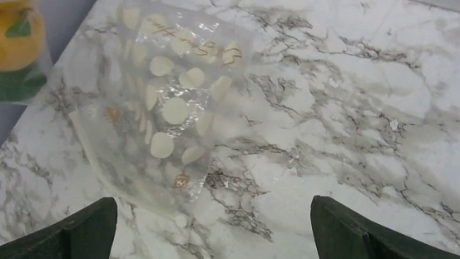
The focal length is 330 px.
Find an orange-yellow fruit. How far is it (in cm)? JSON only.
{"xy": [0, 40], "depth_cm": 31.8}
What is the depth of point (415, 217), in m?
0.32
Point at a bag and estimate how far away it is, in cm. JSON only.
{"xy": [161, 165], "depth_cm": 46.6}
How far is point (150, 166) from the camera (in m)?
0.47
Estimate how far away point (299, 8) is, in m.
0.44
